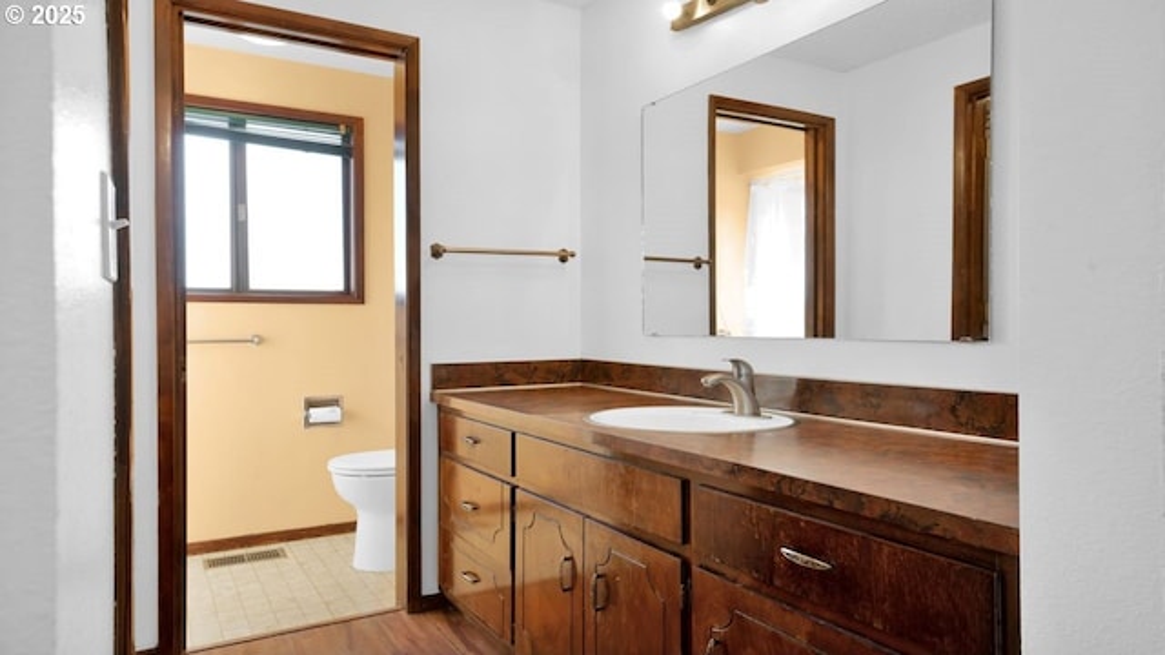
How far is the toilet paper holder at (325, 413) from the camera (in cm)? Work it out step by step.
Endpoints: (303, 411), (343, 411)
Actual size: about 19.6 cm
Apparent size = 343 - 303 = 40 px
Focal length: about 720 px
Depth = focal length * actual size / apparent size = 720 * 19.6 / 40 = 352.8 cm
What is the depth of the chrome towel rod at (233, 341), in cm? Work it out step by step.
Endpoints: (187, 340), (263, 340)
Actual size: about 35.3 cm
Apparent size = 263 - 187 = 76 px
Depth = focal length * actual size / apparent size = 720 * 35.3 / 76 = 334.4 cm
